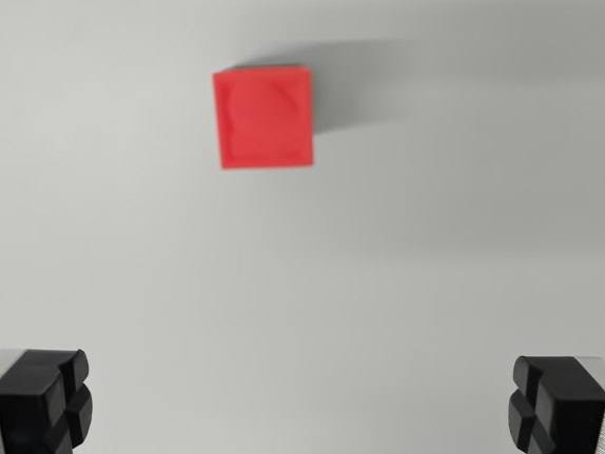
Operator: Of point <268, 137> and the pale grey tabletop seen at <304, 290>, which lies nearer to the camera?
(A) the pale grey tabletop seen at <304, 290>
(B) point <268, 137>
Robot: B
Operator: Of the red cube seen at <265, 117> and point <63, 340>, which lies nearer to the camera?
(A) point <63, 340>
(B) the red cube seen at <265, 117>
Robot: B
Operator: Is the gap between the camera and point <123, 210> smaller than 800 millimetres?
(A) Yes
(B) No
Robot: A
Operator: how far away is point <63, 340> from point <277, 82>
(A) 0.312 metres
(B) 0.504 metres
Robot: A
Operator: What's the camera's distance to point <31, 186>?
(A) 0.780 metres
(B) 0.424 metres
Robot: B
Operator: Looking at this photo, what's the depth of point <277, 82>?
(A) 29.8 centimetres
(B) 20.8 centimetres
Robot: A
